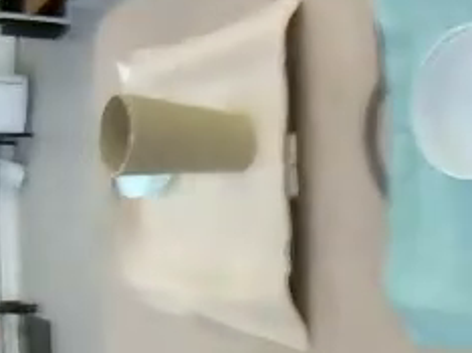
Using clock directions with 12 straight ahead, is the tan-brown cup nearer 9 o'clock or 3 o'clock for someone behind the camera facing the same way?
1: 3 o'clock
2: 9 o'clock
-> 2
If air were blown at the tan-brown cup from the photo's middle outward, which way would the tan-brown cup be pushed, right or left?
1: right
2: left
-> 2
